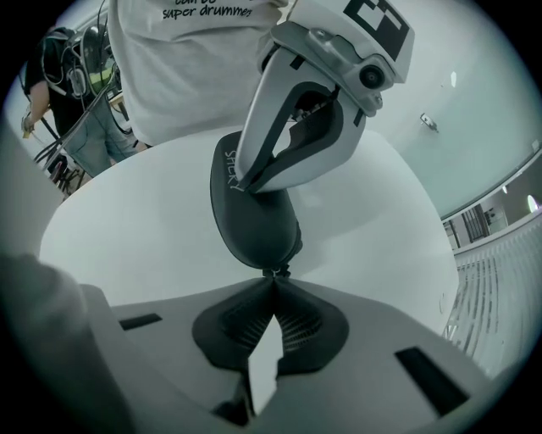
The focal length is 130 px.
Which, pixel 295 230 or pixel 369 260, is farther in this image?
pixel 369 260

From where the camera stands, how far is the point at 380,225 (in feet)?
0.587

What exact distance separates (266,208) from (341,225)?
127 mm

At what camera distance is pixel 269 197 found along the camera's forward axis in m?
0.099

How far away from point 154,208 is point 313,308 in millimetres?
215

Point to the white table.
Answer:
[127, 247]

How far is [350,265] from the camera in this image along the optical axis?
14.7 centimetres

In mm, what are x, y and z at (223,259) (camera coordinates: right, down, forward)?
(-55, 49, 135)

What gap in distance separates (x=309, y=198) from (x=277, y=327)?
0.549 ft

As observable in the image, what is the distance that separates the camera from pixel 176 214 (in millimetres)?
147

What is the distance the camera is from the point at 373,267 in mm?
150

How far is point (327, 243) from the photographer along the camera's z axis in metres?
0.156

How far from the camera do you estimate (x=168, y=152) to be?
0.183m

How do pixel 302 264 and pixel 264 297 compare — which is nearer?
pixel 264 297

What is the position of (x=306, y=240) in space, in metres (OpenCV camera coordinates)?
(0.042, 0.030, 0.154)

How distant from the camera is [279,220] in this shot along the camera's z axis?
98 mm

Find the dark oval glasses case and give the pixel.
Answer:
(251, 215)

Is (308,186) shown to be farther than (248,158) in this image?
Yes

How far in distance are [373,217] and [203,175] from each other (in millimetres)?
281
